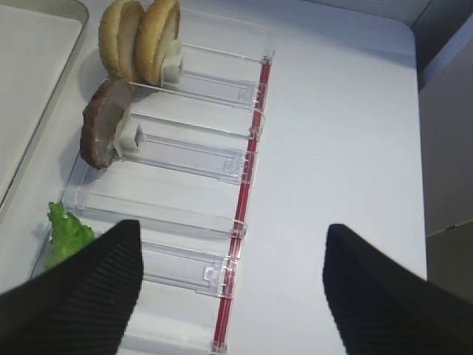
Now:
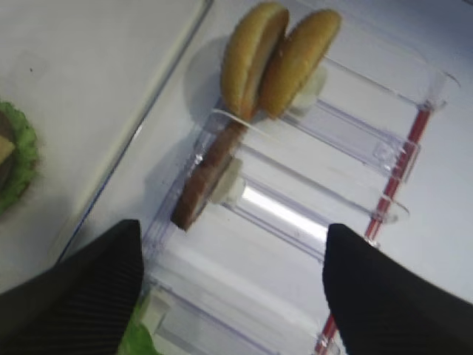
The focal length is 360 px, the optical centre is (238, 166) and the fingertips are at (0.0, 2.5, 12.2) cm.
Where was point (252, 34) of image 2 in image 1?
[114, 13]
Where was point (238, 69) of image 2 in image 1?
[109, 39]
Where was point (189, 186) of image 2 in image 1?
[87, 114]
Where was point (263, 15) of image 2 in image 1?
[120, 2]
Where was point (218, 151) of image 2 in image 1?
[104, 88]
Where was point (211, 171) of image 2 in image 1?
[101, 100]
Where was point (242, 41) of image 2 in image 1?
[108, 19]
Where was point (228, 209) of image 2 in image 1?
[136, 162]
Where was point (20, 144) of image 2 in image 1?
out of view
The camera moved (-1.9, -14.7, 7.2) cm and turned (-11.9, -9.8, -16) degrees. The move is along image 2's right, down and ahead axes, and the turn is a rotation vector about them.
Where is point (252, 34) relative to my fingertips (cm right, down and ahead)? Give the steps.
In image 1: (114, 13)
Lens distortion: small
With the camera's turn undone = (114, 13) rotated by (11.9, 9.8, 16) degrees = (229, -101)
Shift in y = -101 − 34 = -135 px
Pixels from centre = -101 − 166 = -267 px
Depth = (focal length × move down − pixels from centre × move ahead) ÷ shift = (360 × (-14.7) − (-267) × 7.2) ÷ (-135) = (-5292 − (-1922.4)) ÷ (-135) = -3369.6 ÷ (-135) = 25.0 cm
Right of the camera = (x − centre x) × depth ÷ focal length = (252 − 238) × 25.0 ÷ 360 = 1.0 cm
Down from the camera = (y − centre y) × depth ÷ focal length = (34 − 166) × 25.0 ÷ 360 = -9.2 cm
Offset = (right, down, depth) − fingertips = (1.0, -9.2, 25.0) − (0.0, 2.5, 12.2) = (1.0, -11.7, 12.8) cm
If I closed now, would that point be between the fingertips? no
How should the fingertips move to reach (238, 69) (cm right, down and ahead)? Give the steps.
In image 1: (109, 39)
Lens distortion: small
With the camera's turn undone = (109, 39) rotated by (11.9, 9.8, 16) degrees = (217, -71)
Shift in y = -71 − 69 = -140 px
Pixels from centre = -71 − 166 = -237 px
Depth = (focal length × move down − pixels from centre × move ahead) ÷ shift = (360 × (-14.7) − (-237) × 7.2) ÷ (-140) = (-5292 − (-1706.4)) ÷ (-140) = -3585.6 ÷ (-140) = 25.6 cm
Right of the camera = (x − centre x) × depth ÷ focal length = (238 − 238) × 25.6 ÷ 360 = 0.0 cm
Down from the camera = (y − centre y) × depth ÷ focal length = (69 − 166) × 25.6 ÷ 360 = -6.9 cm
Offset = (right, down, depth) − fingertips = (0.0, -6.9, 25.6) − (0.0, 2.5, 12.2) = (0.0, -9.4, 13.4) cm
If I closed now, would that point be between the fingertips? no
